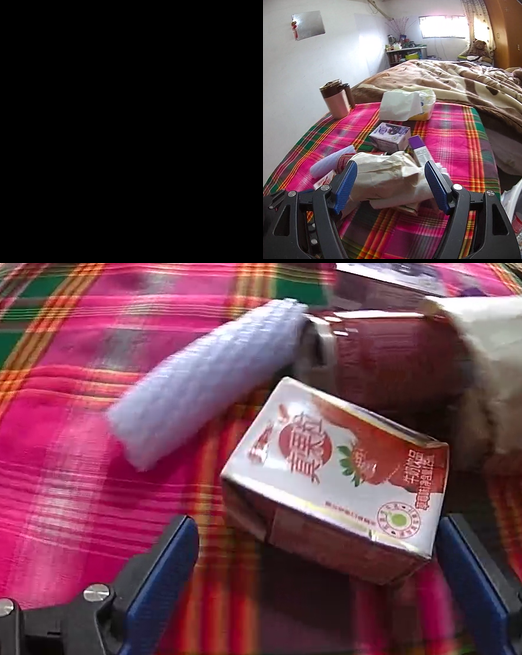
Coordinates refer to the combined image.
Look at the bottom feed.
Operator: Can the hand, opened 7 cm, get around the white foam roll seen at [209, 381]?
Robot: Yes.
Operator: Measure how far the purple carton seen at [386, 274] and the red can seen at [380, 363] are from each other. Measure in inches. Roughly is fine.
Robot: ~4 in.
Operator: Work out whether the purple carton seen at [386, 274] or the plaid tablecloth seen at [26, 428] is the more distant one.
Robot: The purple carton.
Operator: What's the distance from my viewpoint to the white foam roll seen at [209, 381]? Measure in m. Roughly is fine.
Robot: ~0.14 m.
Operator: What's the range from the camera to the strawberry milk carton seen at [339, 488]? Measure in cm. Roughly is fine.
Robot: ~11 cm.
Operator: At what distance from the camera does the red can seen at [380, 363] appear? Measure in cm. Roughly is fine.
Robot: ~15 cm.
